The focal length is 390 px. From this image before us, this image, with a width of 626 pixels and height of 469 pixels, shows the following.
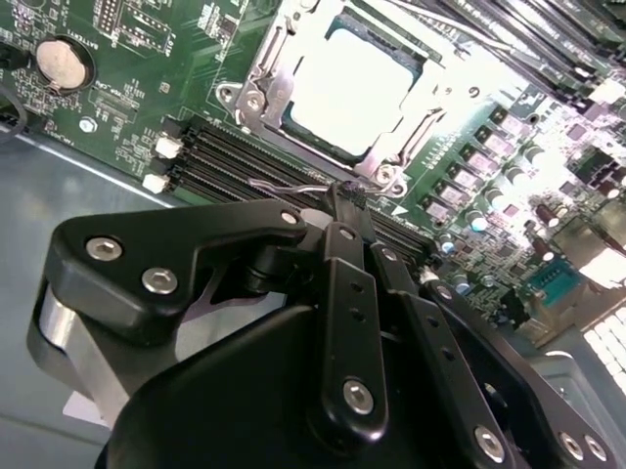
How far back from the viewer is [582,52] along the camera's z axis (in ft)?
0.507

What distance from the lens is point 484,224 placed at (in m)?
0.196

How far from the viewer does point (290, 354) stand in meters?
0.075

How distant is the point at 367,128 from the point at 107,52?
0.386 feet

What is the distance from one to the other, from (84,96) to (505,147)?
194mm

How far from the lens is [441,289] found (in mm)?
120

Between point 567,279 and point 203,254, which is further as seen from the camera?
point 567,279

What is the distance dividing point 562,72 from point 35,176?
23.1 centimetres

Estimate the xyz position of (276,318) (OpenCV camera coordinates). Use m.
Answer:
(-0.008, 0.018, 0.083)

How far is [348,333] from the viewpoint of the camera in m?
0.076

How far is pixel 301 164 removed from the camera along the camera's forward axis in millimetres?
190

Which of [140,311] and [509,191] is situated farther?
[509,191]

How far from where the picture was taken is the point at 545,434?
79 millimetres

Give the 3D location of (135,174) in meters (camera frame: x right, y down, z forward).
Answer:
(-0.090, -0.030, 0.197)

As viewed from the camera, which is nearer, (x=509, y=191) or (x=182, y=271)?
(x=182, y=271)

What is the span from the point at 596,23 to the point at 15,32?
23.7 cm

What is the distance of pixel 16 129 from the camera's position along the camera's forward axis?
168 millimetres

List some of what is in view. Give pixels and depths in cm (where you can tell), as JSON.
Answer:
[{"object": "cpu cover", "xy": [265, 69], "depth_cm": 16.1}, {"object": "thin wire locking lever", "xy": [285, 189]}, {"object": "motherboard", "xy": [127, 108], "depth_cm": 17.9}]
